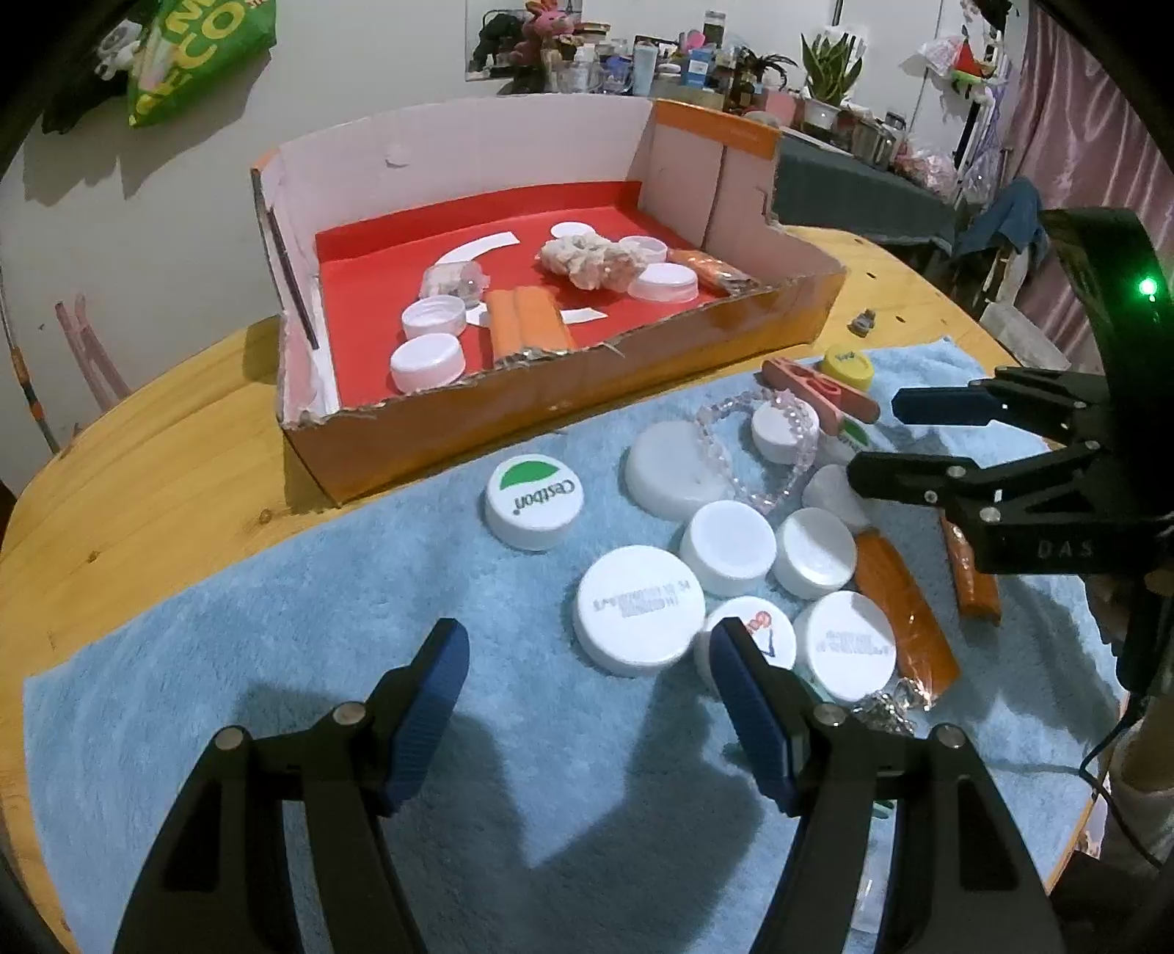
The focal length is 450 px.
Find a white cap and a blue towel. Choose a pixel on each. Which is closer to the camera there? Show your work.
White cap: pixel (637, 604), depth ≈ 12.8 cm
Blue towel: pixel (588, 809), depth ≈ 10.4 cm
Depths: 10.4 < 12.8
Closer: blue towel
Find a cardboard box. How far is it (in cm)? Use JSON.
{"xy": [698, 170], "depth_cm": 25.1}
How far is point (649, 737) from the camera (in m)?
0.117
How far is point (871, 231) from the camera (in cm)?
74.6
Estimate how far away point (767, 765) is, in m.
0.071
